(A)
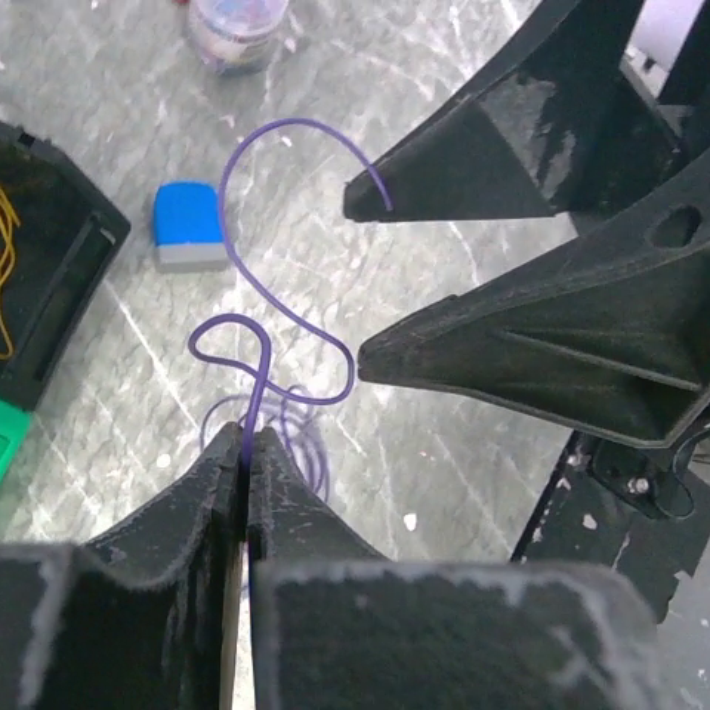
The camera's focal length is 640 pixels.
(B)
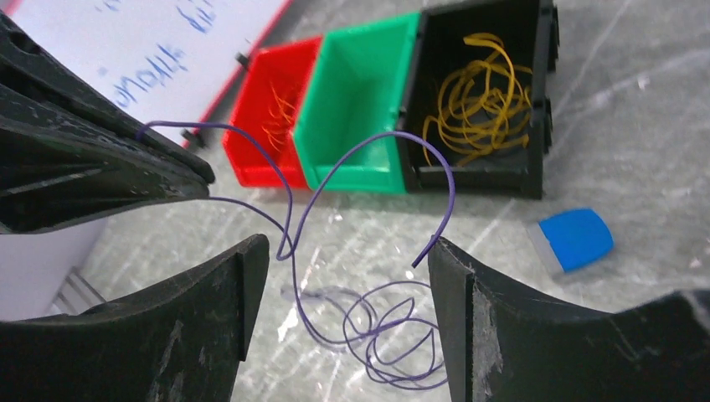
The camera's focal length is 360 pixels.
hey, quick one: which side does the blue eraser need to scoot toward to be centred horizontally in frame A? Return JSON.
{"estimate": "right"}
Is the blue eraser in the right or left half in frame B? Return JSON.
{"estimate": "right"}
